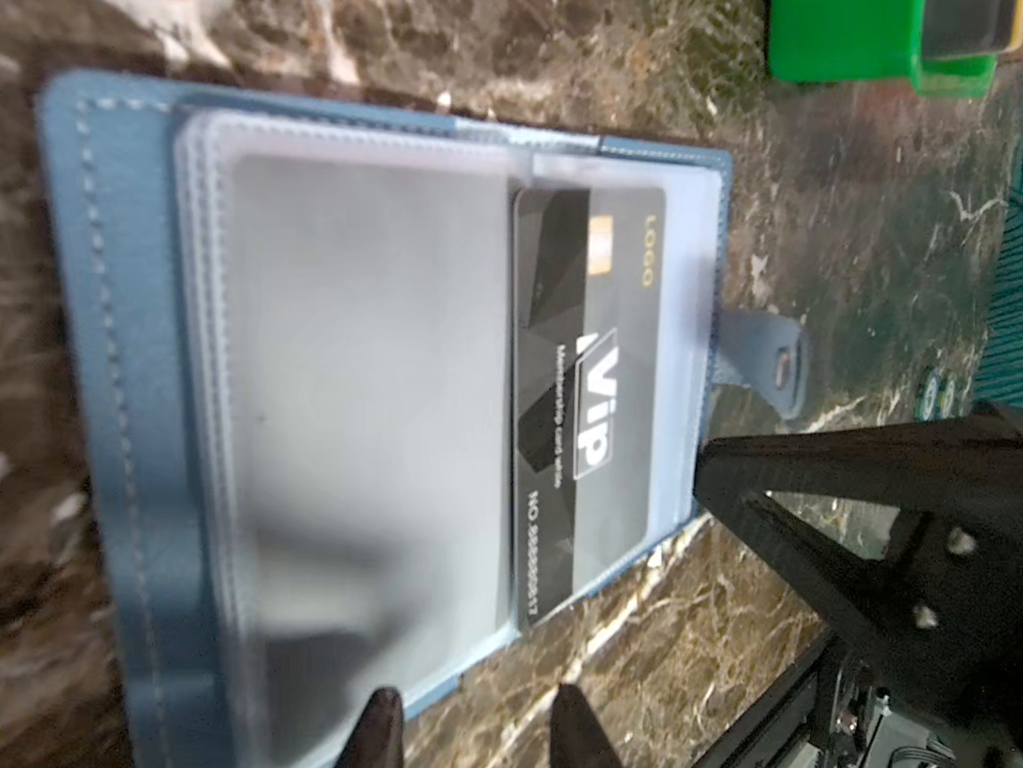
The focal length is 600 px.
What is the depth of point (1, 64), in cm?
6.6
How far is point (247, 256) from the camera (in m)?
0.08
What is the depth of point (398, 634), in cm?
10.6
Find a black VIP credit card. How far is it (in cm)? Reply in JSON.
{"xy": [586, 236], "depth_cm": 12.3}
